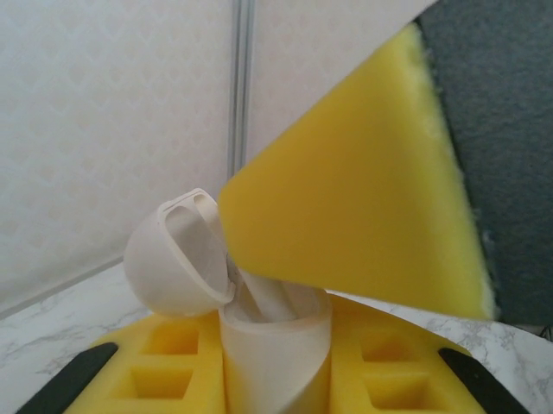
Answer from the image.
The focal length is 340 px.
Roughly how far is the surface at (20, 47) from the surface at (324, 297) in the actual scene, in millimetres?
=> 547
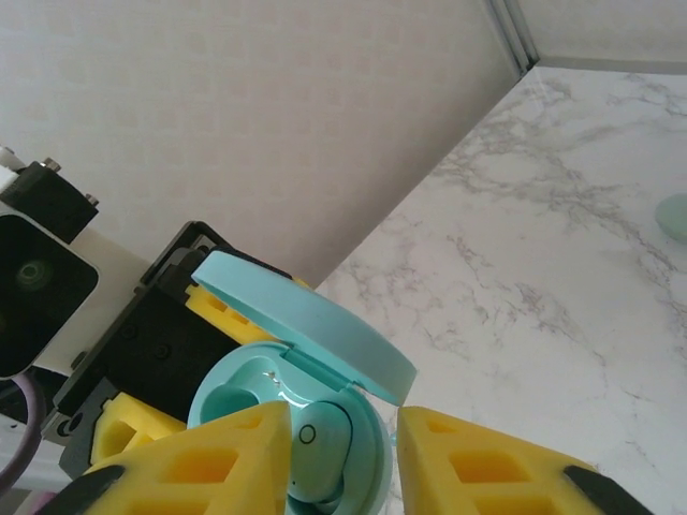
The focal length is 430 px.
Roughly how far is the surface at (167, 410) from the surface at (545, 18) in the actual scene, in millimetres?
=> 777
